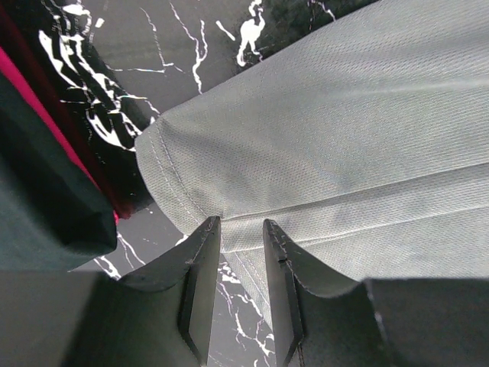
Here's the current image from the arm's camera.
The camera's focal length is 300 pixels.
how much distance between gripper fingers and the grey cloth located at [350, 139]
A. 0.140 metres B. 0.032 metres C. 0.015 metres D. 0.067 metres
D
